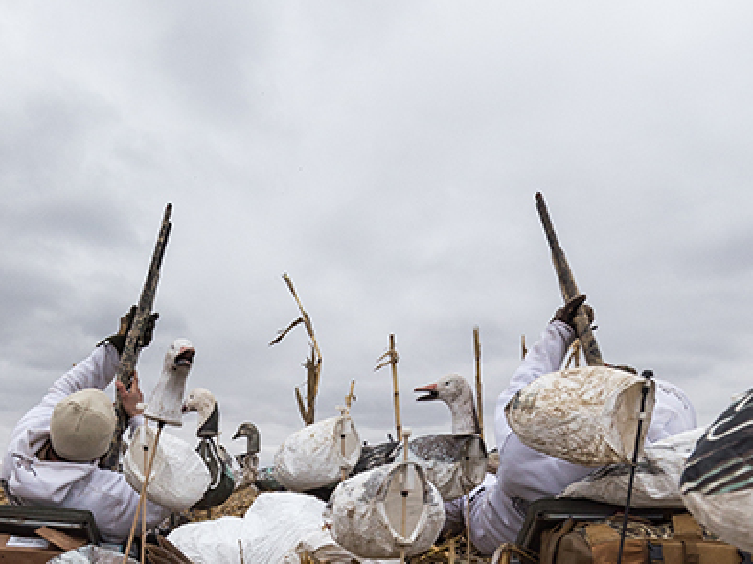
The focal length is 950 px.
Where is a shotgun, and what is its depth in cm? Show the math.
Pixel: (136, 336)
Edge pixels: (106, 465), (169, 204)
Span in the image = √((169 - 106)² + (465 - 204)²) = 268 px
True span ≈ 81.9 cm
Depth = focal length · true span / span in the image = 950 · 81.9 / 268 = 290.3 cm
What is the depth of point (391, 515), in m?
1.759
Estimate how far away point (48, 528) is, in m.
2.281
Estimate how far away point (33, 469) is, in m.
2.469
